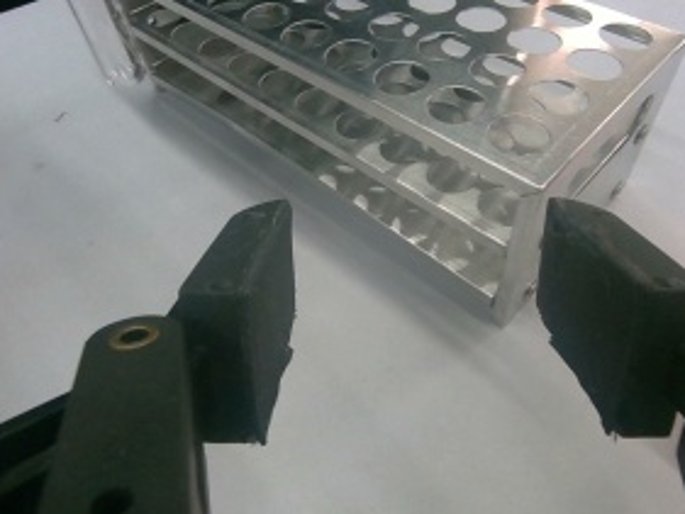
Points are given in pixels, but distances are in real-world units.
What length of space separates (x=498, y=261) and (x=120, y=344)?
0.466 feet

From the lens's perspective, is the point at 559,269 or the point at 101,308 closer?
the point at 559,269

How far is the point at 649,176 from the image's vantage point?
236 mm

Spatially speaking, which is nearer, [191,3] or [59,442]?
[59,442]

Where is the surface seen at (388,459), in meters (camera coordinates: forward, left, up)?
(0.173, -0.015, -0.066)

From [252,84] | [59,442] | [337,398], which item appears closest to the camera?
[59,442]

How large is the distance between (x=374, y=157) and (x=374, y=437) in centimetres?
10.1

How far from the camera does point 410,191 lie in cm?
18.8

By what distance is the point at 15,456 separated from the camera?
7.0cm

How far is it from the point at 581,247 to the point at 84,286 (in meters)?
0.21

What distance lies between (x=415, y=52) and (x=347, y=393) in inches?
4.84

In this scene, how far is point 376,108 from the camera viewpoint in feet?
0.56

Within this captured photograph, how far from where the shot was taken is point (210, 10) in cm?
22.0

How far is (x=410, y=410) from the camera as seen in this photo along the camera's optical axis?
18.2 centimetres

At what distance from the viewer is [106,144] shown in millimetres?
287

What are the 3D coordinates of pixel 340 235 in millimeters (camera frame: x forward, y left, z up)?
(234, 1, 10)

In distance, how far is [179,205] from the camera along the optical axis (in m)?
0.25

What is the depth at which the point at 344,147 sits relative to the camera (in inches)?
8.14

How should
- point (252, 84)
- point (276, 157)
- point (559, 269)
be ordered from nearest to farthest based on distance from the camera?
point (559, 269), point (252, 84), point (276, 157)

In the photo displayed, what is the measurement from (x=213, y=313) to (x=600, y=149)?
0.15m

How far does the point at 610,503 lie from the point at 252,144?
0.22 metres

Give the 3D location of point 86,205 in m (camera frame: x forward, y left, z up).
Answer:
(0.260, 0.121, 0.025)
